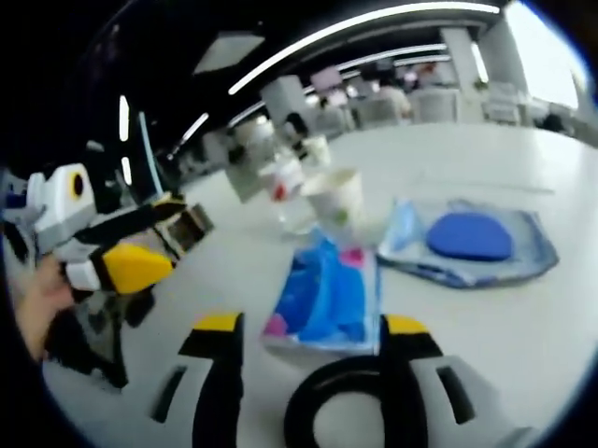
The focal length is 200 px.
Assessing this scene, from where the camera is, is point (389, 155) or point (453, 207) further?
point (389, 155)

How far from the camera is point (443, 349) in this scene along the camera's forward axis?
10.4 centimetres

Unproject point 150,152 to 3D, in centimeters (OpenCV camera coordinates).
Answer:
(-39.3, -18.9, 35.6)

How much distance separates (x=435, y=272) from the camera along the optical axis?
0.521ft

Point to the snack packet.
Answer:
(327, 301)

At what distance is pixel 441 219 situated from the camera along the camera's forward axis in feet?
0.652

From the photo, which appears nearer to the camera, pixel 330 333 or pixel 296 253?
pixel 330 333

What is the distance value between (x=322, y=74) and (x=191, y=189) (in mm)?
2793

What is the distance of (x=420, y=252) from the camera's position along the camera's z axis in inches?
7.24

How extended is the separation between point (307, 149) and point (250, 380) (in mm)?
595

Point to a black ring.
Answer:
[329, 411]

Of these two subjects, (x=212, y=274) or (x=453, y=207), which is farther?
(x=212, y=274)

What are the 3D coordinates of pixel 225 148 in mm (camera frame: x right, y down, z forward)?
(-2298, -2219, 4922)

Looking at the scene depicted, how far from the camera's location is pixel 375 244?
0.766ft

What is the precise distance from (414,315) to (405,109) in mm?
2293

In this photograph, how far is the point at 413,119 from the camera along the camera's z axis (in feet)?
3.851

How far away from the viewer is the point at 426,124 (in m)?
0.652

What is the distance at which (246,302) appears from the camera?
22.8cm

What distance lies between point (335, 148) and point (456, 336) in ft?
2.398
